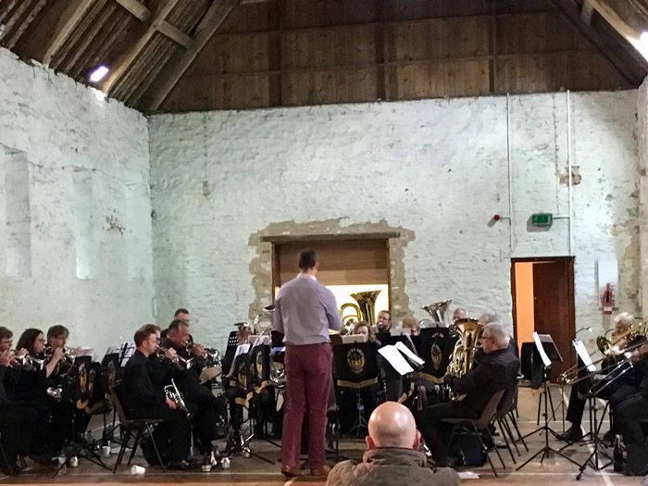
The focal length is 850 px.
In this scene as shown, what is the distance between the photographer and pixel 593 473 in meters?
6.16

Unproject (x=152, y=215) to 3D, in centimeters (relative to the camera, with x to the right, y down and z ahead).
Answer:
(-258, -42, 1278)

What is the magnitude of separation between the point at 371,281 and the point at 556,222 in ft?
9.02

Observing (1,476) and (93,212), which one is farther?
(93,212)

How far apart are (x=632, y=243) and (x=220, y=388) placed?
6.34 meters

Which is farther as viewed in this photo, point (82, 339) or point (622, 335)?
point (82, 339)

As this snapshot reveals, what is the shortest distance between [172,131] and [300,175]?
6.80ft

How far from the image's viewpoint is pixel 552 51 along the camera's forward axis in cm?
1194

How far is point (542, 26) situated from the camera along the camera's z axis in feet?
39.2

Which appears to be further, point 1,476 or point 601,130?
point 601,130

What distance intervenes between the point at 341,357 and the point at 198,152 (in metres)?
6.48

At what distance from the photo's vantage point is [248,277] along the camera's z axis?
491 inches

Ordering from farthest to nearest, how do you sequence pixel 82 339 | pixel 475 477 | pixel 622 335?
pixel 82 339 > pixel 622 335 > pixel 475 477

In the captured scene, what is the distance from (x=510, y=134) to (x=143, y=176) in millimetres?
5371

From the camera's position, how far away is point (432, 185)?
12.1 m

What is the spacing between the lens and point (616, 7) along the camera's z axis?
33.4 ft

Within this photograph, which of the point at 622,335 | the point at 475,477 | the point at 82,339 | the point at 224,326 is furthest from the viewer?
the point at 224,326

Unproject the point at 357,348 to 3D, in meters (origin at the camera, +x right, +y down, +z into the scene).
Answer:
(0.27, 0.86, 6.90)

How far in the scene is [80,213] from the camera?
35.9ft

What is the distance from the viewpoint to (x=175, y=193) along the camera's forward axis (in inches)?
500

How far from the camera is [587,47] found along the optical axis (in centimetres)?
1187

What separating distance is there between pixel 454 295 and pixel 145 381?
6450 millimetres

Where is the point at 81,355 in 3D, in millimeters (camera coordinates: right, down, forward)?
(-2034, 938, 7124)
